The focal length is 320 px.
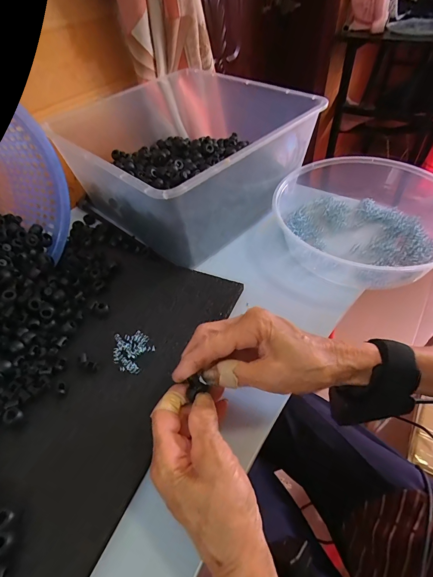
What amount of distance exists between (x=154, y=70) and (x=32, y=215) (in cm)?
31.7

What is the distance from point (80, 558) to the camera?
0.222 m

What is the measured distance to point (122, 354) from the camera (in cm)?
33.3

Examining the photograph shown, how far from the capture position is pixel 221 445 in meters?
0.223

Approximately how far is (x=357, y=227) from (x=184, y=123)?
15.08 inches

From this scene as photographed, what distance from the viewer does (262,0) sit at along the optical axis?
104.3 cm

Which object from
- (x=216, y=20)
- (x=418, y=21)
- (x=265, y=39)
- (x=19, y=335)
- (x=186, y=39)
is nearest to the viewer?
(x=19, y=335)

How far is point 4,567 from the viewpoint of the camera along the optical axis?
0.216m

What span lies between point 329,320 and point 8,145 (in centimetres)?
44.0

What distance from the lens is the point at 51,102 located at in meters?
0.448

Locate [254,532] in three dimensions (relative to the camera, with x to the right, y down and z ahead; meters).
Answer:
(0.024, 0.154, 0.199)

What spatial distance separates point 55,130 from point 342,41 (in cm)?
135.3

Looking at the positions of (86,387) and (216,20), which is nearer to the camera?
(86,387)

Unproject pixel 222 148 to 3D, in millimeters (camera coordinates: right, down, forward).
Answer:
(9, -224, 507)

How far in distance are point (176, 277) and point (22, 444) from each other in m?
0.235

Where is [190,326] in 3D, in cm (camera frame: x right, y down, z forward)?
(-2.9, 4.3, 35.5)

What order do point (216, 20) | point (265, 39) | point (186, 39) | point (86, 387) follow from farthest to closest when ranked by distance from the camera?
point (265, 39) > point (216, 20) > point (186, 39) > point (86, 387)

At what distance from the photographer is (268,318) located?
0.842ft

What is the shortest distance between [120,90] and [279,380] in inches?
21.09

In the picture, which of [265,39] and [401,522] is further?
[265,39]

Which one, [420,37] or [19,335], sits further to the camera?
[420,37]

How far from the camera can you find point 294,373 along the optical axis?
9.36 inches

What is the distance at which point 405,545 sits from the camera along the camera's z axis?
1.122ft
